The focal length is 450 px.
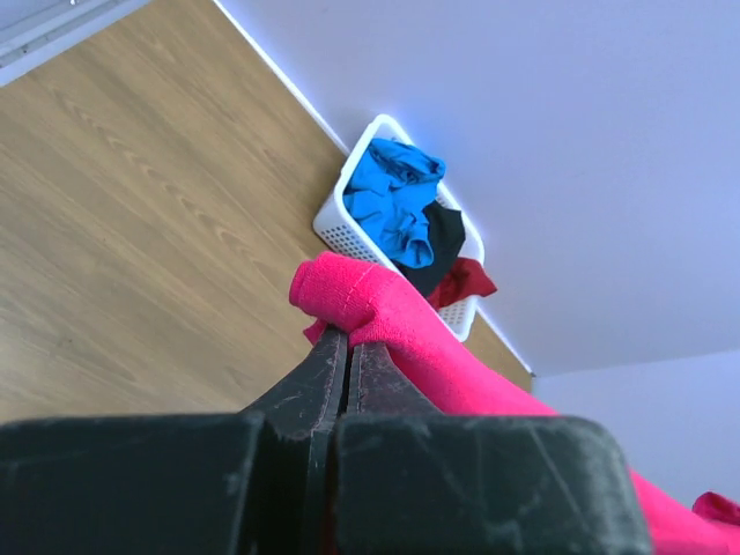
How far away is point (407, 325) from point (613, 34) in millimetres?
637

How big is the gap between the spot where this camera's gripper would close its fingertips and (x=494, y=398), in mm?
48

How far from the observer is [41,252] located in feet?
1.418

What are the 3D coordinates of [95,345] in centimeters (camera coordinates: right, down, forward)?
(-27.7, 6.1, 44.7)

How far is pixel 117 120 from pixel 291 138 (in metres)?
0.271

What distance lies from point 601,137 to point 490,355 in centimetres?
53.0

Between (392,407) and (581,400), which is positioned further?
(581,400)

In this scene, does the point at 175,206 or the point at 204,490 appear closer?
the point at 204,490

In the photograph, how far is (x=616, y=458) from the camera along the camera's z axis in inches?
1.30

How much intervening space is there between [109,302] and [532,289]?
0.791 metres

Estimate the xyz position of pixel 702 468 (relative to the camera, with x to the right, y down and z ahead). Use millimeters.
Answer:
(612, 343, 831)

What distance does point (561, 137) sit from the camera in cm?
70.2

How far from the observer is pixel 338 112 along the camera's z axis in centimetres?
78.9

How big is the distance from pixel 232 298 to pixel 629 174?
24.84 inches

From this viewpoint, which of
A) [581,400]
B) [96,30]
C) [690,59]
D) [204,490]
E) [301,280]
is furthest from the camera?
[581,400]

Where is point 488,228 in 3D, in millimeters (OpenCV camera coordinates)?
(224, -108, 878)

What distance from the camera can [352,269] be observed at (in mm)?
135

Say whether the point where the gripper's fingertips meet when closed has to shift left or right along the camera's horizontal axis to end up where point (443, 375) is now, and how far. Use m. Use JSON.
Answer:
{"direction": "right", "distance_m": 0.027}

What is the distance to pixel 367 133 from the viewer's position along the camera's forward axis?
70.7 centimetres

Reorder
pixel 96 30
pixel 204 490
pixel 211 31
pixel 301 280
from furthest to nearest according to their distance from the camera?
pixel 211 31
pixel 96 30
pixel 301 280
pixel 204 490

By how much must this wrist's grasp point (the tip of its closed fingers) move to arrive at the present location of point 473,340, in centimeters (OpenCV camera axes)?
(22.7, 10.8, 84.5)

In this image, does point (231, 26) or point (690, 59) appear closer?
point (690, 59)

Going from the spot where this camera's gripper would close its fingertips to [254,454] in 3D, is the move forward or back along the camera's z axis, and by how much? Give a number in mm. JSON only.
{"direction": "back", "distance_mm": 111}

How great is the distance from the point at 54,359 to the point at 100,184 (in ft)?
0.631

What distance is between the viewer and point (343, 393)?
0.094 meters

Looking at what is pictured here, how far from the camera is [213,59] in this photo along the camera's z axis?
65.4 centimetres

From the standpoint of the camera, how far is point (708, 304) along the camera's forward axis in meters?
0.850
